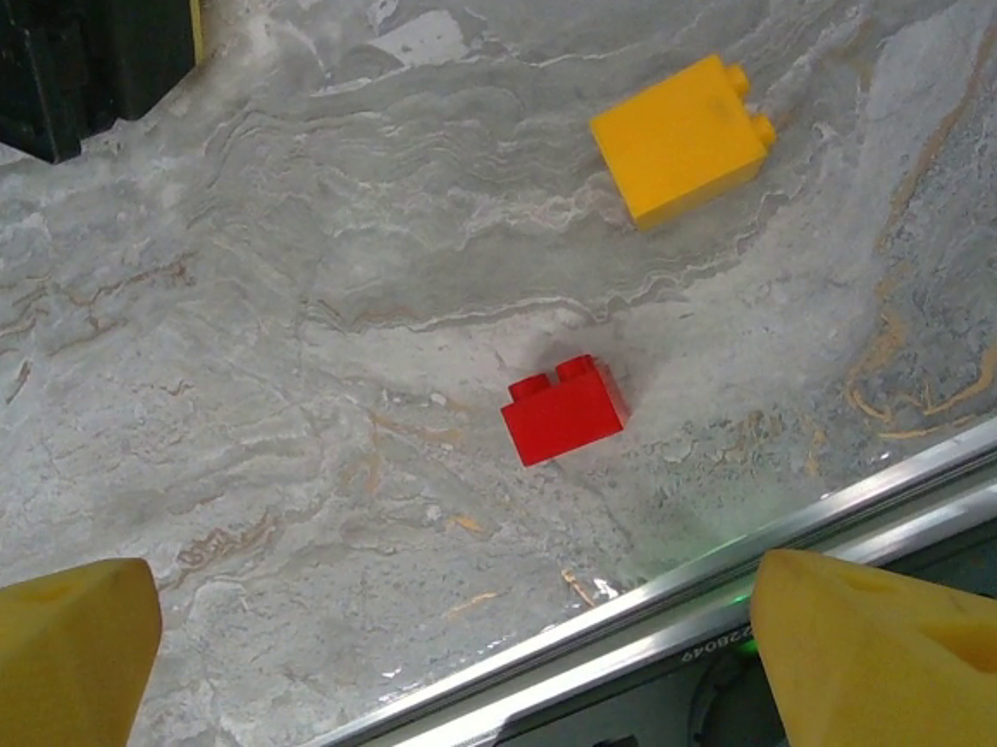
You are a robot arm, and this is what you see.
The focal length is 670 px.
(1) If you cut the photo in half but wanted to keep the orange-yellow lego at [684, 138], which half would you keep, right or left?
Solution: Right
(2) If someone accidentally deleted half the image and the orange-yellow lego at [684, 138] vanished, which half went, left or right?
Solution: Right
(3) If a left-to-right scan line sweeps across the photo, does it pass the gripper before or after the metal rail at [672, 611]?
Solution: Before
